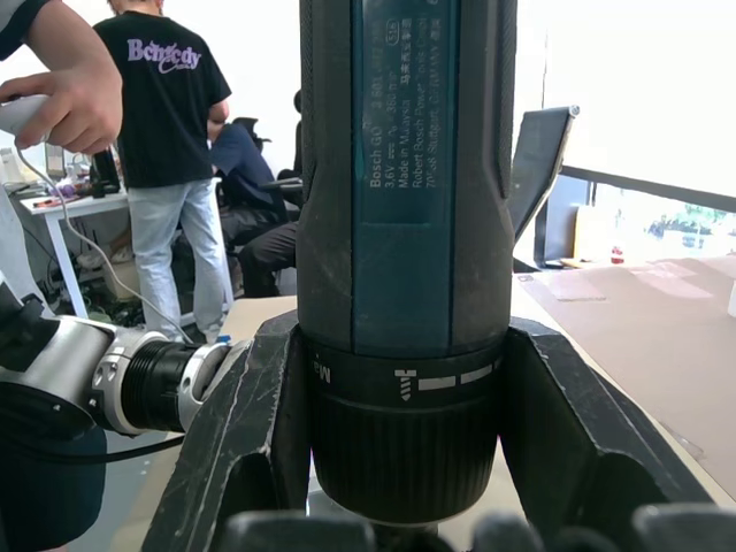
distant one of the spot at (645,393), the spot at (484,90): The spot at (645,393)
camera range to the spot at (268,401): 62 mm
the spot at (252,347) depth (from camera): 74 mm
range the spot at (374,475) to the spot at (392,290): 34 mm
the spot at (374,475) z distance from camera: 78 mm
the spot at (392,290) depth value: 69 mm
